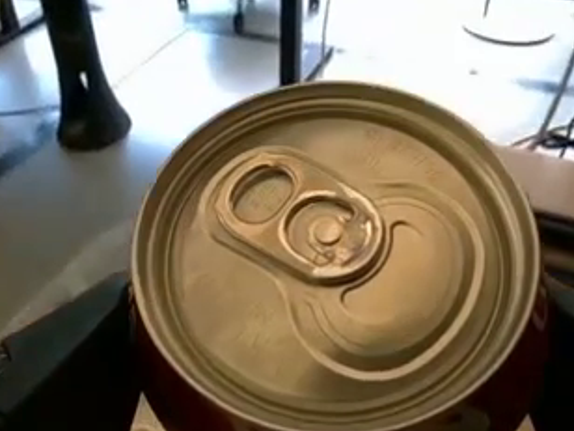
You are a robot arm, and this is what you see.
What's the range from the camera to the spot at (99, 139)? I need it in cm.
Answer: Approx. 202.9 centimeters.
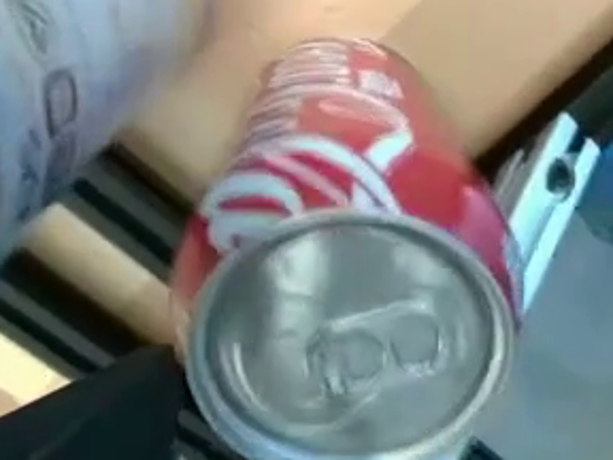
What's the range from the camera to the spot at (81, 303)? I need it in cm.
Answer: Approx. 26.1 centimeters.
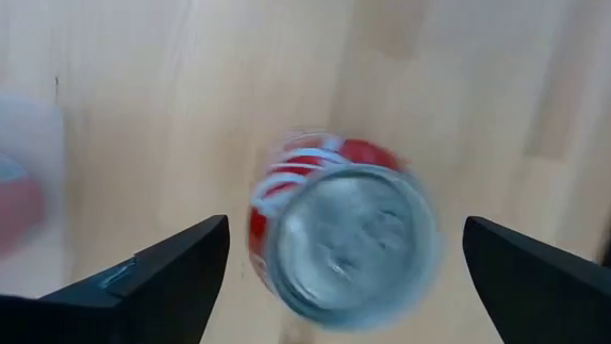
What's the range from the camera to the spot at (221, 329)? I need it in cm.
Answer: Approx. 23.8 centimeters.
